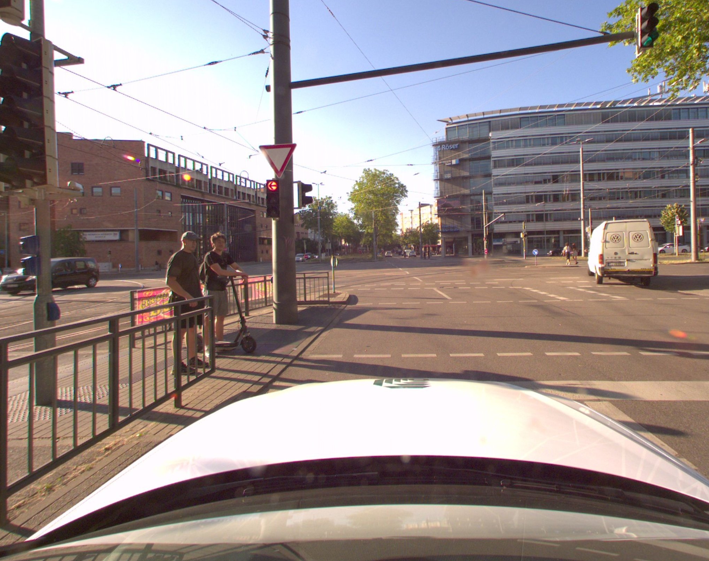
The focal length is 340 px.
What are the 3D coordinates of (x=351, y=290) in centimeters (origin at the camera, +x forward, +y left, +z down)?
(1420, 4, 38)

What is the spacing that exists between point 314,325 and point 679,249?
177 feet

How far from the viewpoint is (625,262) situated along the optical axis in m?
11.6

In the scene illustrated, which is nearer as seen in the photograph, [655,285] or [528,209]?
[655,285]

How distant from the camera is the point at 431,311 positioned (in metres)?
8.48

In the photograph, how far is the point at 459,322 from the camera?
710 cm

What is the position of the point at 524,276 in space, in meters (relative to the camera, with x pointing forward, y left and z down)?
(17.19, -9.14, -0.16)

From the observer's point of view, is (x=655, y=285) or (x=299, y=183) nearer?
(x=299, y=183)

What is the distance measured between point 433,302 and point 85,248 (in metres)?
64.3

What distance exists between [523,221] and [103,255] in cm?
6805

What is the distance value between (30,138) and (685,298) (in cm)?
1403

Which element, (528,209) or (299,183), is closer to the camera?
(299,183)

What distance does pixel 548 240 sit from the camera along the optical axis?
59.4 meters

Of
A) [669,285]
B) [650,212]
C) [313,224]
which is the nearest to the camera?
[669,285]

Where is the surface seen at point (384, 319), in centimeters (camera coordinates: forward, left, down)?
(777, -73, 87)

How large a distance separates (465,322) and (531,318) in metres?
1.56

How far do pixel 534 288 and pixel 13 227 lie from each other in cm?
7337

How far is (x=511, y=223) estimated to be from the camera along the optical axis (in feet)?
183

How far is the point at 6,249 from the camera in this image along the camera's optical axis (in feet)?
171

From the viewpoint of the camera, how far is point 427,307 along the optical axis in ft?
30.0

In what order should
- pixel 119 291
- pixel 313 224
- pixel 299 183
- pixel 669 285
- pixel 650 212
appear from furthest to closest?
pixel 313 224
pixel 650 212
pixel 119 291
pixel 669 285
pixel 299 183

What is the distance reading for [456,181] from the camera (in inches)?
2371

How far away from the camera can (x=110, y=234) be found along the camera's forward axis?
57.5 m
